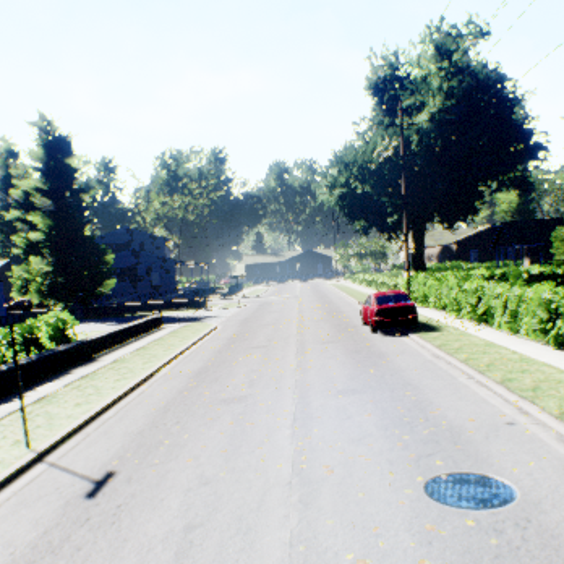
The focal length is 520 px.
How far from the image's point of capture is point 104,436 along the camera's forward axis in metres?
9.93

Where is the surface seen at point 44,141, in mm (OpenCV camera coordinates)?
(-18006, -10401, 41643)

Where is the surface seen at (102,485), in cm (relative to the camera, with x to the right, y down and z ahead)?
(-263, 302, 749)

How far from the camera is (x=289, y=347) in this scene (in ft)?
63.3

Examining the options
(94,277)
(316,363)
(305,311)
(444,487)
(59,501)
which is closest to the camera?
(444,487)

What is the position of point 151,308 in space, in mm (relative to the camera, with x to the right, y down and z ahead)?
(-11031, 2498, 44608)

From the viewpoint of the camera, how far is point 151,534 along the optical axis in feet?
19.3

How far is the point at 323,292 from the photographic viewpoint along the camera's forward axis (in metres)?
56.9

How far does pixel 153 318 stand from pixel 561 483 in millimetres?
24593

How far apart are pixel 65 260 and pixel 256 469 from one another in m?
39.9

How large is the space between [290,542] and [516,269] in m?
34.6

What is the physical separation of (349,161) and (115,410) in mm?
39816

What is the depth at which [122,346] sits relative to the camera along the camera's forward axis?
22.7 meters

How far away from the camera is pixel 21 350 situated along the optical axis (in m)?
16.7

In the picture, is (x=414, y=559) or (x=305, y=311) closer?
(x=414, y=559)

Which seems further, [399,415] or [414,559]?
[399,415]

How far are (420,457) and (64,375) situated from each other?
12688mm

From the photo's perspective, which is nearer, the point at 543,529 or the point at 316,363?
the point at 543,529

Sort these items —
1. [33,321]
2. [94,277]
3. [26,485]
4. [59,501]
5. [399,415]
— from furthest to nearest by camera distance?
1. [94,277]
2. [33,321]
3. [399,415]
4. [26,485]
5. [59,501]

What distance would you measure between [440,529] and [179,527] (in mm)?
3032

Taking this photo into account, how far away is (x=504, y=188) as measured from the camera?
199 feet

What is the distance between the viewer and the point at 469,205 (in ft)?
163

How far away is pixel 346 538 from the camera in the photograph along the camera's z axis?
17.7 feet
